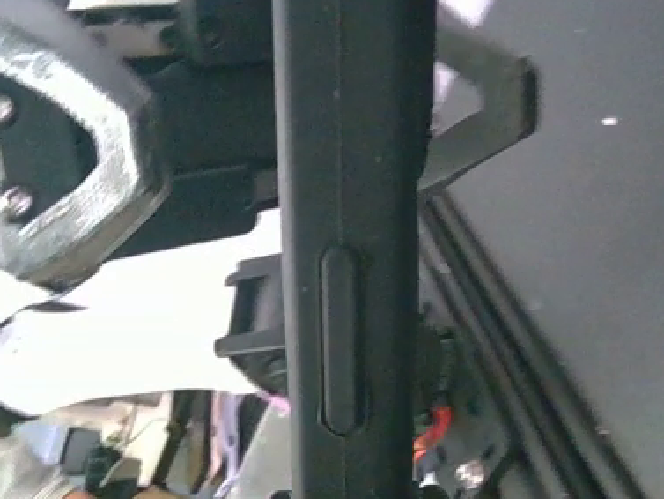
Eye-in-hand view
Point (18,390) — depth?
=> approximately 18.3 inches
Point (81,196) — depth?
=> approximately 5.3 inches
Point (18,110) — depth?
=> approximately 6.1 inches
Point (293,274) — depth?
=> approximately 2.4 inches
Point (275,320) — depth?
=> approximately 15.5 inches
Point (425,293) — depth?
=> approximately 21.0 inches
